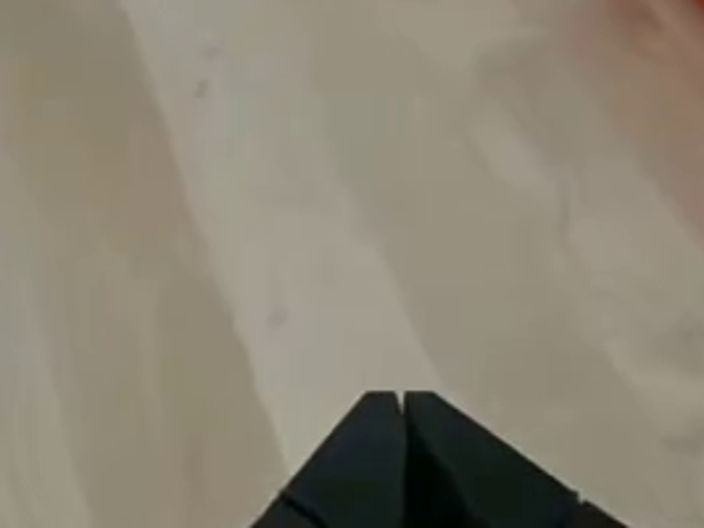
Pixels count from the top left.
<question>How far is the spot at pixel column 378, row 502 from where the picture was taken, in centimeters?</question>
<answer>Around 7.3cm</answer>
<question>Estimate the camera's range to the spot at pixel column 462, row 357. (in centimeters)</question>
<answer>Around 22.9cm</answer>
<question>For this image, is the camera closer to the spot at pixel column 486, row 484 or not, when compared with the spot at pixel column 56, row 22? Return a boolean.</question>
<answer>True</answer>
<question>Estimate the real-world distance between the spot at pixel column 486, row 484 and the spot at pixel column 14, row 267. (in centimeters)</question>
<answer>Around 19.2cm</answer>
